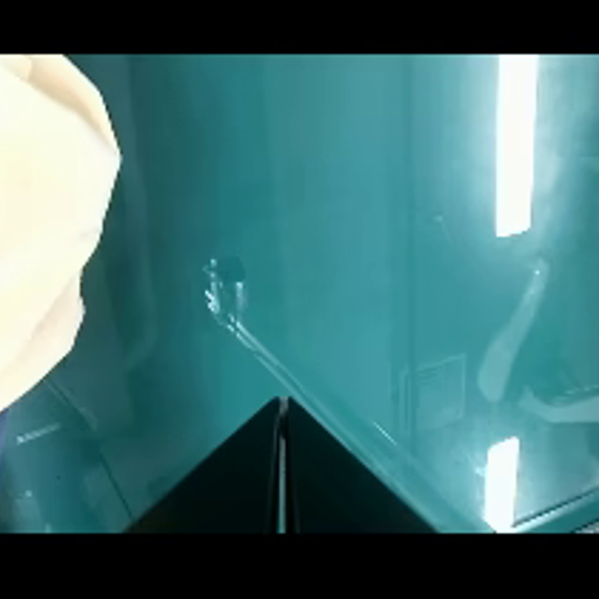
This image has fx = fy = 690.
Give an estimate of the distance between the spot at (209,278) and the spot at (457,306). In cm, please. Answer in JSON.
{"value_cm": 13.6}
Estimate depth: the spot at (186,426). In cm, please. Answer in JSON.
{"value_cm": 31.5}
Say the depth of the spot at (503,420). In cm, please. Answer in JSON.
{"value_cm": 39.8}
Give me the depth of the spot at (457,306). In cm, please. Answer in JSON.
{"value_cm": 35.7}
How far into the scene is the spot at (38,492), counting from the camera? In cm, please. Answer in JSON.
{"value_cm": 29.6}
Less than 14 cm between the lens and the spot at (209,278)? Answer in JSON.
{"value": false}
